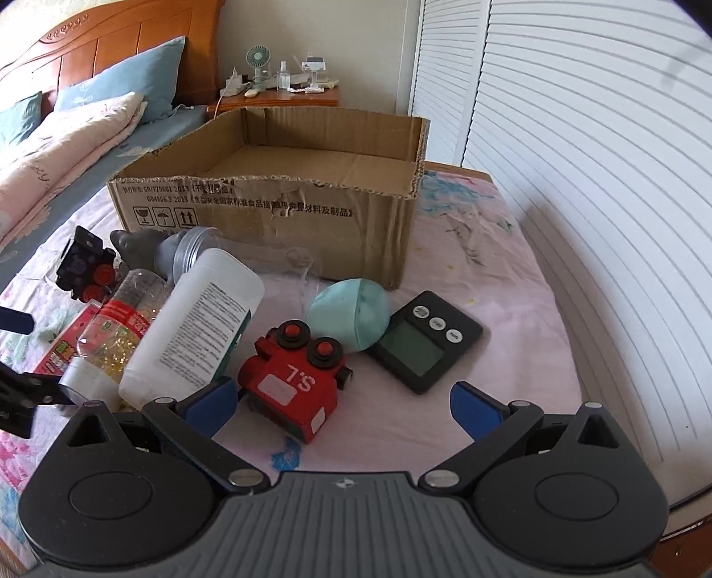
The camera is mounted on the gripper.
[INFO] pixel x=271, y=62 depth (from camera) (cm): 118.7
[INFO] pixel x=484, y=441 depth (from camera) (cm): 6.8
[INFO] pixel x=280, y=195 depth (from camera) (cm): 20.1
